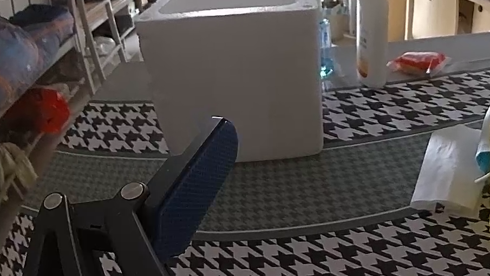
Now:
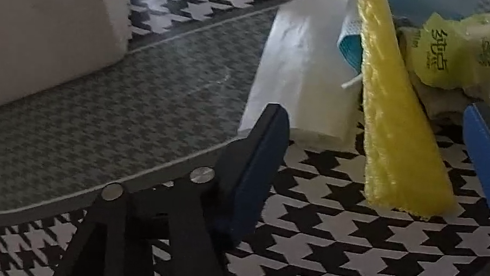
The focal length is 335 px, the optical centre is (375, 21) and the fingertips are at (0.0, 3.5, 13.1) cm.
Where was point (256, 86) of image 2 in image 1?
[421, 179]
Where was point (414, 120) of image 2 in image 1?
out of view
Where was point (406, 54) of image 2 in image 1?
out of view
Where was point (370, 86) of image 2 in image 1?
out of view
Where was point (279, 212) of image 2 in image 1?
[431, 246]
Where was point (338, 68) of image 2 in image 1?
[473, 171]
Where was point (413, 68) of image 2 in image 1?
out of view
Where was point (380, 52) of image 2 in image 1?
out of view
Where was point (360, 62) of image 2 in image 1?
[489, 165]
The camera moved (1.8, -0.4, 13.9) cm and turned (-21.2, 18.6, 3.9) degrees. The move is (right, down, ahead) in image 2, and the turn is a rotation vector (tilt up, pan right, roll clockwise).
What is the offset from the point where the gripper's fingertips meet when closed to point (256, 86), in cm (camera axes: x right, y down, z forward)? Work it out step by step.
Match in image 1: (421, 179)
Lens distortion: too large to triangulate
Depth ≈ 17.9 cm
Right of the camera ≈ -6.7 cm
Down from the camera ≈ 3.7 cm
Offset = (right, down, depth) - fingertips = (-6.7, 3.7, 17.9) - (0.0, 3.5, 13.1) = (-6.7, 0.2, 4.8) cm
Between the fingers? no
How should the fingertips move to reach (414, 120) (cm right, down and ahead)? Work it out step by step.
Match in image 1: out of view, so can't triangulate
Depth ≈ 12.2 cm
Right of the camera = (x - centre x) · depth / focal length = (414 - 375) · 12.2 / 335 = 1.4 cm
Down from the camera = (y - centre y) · depth / focal length = (120 - 21) · 12.2 / 335 = 3.6 cm
Offset = (right, down, depth) - fingertips = (1.4, 3.6, 12.2) - (0.0, 3.5, 13.1) = (1.4, 0.1, -0.9) cm
Between the fingers? yes
